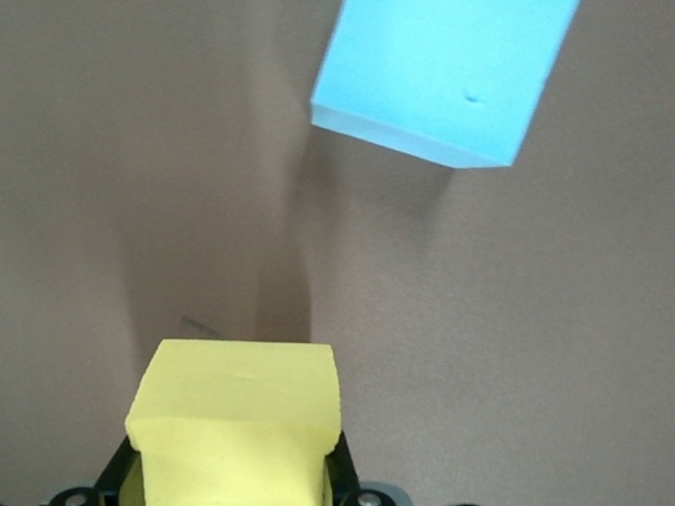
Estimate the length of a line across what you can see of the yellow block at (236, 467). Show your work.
Physical span: about 4.9 cm
Edges: (143, 467), (323, 467)
Span in the image = 323 - 143 = 180 px
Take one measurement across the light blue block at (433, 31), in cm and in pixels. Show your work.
Physical span: about 5.9 cm
Edges: (344, 1), (550, 71)
Span in the image = sqrt((550 - 344)^2 + (71 - 1)^2) = 218 px
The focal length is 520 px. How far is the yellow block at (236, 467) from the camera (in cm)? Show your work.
Depth = focal length * physical span / span in the image = 520 * 4.9 / 180 = 14.2 cm
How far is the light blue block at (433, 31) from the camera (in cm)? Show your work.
Depth = focal length * physical span / span in the image = 520 * 5.9 / 218 = 14.1 cm
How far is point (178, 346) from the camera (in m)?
0.18
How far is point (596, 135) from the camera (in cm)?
19.6
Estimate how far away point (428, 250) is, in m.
0.21
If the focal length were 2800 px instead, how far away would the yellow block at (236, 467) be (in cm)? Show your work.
Depth = focal length * physical span / span in the image = 2800 * 4.9 / 180 = 76.2 cm
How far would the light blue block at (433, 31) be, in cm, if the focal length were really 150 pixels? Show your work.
Depth = focal length * physical span / span in the image = 150 * 5.9 / 218 = 4.1 cm
